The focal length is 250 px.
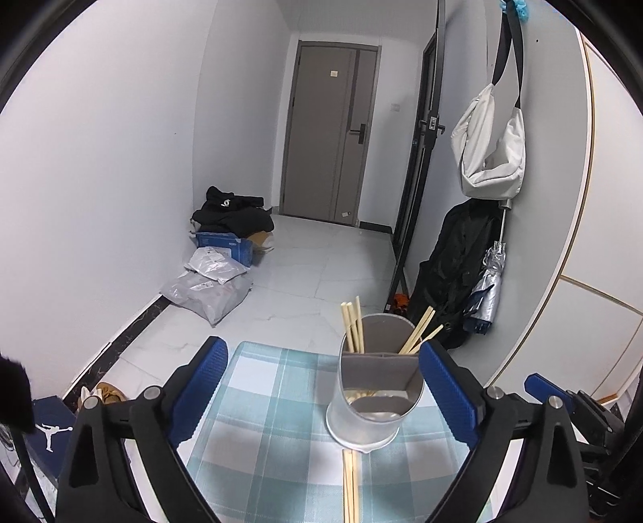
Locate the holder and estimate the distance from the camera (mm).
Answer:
(375, 386), 310 mm

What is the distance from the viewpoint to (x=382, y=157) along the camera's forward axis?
2245mm

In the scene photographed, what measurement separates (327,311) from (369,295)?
1.072 ft

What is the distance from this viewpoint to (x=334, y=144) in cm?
227.0

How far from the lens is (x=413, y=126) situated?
2.019m

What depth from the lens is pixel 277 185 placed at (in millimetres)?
2524

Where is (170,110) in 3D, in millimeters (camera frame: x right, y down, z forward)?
(-687, -754, 789)

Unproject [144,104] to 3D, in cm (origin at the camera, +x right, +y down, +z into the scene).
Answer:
(-71.3, -68.5, 62.2)

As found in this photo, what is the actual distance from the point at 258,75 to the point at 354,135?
3.693 ft

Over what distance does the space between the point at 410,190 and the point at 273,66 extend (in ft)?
5.667

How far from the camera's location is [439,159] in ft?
3.398

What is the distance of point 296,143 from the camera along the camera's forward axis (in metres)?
2.320

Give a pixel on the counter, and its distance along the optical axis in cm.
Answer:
(265, 406), 34.5 cm

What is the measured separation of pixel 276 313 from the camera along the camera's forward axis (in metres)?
1.218

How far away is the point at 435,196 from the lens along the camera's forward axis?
111.0 centimetres

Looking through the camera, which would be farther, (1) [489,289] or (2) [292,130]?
(2) [292,130]

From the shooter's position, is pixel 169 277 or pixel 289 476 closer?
pixel 289 476

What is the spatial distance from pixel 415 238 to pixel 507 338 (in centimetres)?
107.3
